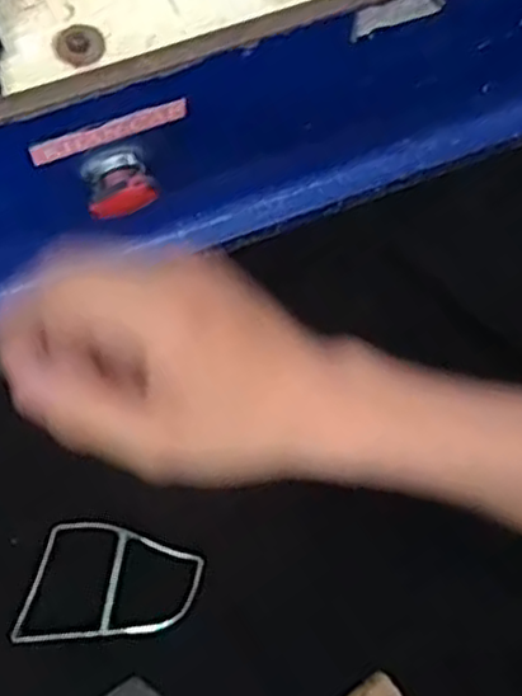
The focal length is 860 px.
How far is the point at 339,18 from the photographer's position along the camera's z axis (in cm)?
40.5

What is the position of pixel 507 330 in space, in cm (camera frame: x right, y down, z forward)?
(18.1, -1.5, 65.3)

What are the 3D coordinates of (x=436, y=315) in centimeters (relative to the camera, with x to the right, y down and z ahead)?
(13.5, -2.7, 67.8)

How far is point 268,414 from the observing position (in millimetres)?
362

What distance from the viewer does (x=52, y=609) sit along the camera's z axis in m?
0.571

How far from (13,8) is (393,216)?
13.76 inches

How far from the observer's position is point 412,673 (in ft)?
2.067

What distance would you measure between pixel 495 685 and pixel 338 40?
451 mm

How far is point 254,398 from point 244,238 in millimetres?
249

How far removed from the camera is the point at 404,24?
0.433 m

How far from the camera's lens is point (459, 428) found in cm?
37.6

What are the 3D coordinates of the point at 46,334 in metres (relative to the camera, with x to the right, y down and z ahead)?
(-0.083, -0.006, 0.330)

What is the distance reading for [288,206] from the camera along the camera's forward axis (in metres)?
0.580

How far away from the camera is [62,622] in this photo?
0.570m

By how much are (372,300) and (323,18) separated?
328 mm

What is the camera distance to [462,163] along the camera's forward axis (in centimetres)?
61.9

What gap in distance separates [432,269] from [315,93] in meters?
0.236
